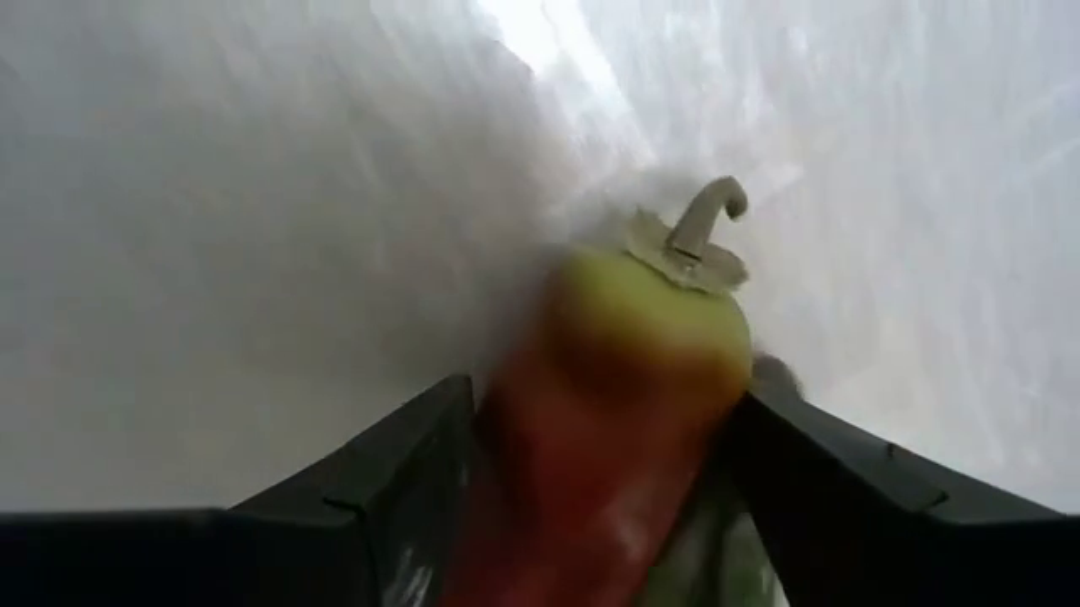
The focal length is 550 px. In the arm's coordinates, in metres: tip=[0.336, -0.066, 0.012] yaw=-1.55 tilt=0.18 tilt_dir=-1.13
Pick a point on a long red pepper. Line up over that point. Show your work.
Long red pepper: pixel (616, 388)
Going straight down, the gripper lands at: (599, 399)
Offset right in the picture ≈ -0.002 m
Offset up in the picture ≈ 0.011 m
Picture right, in the arm's axes = (cos(yaw), sin(yaw)) = (cos(-1.55), sin(-1.55)) = (0.021, -1.000)
Picture up, in the arm's axes = (-sin(yaw), cos(yaw)) = (1.000, 0.021)
Move = offset right × picture right + offset up × picture up = -0.002 × (0.021, -1.000) + 0.011 × (1.000, 0.021) = (0.011, 0.002) m
New position = tip + move = (0.336, -0.066) + (0.011, 0.002) = (0.347, -0.064) m
Length of the move = √(0.011² + 0.002²) = 0.011 m
Lined up before the move (within 0.02 m)? 0.011 < 0.02, so yes
